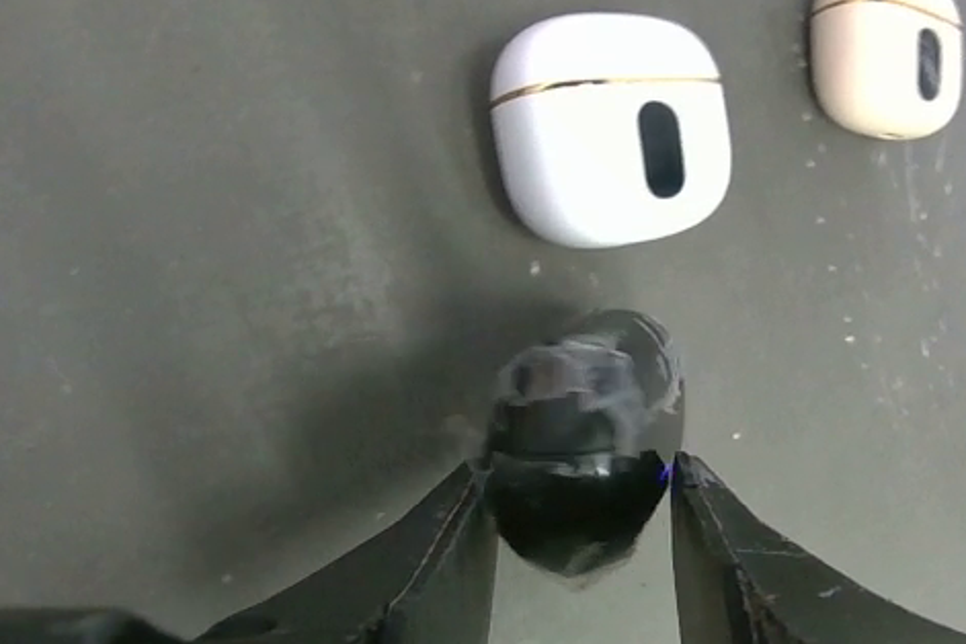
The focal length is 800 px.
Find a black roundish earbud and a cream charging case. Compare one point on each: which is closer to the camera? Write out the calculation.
Black roundish earbud: at (587, 425), depth ≈ 12.2 cm
Cream charging case: at (610, 101), depth ≈ 14.9 cm
Compare the depths: 12.2 < 14.9
Closer to the camera: black roundish earbud
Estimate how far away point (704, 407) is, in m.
0.20
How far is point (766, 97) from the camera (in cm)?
21.0
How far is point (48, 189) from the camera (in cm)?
11.6
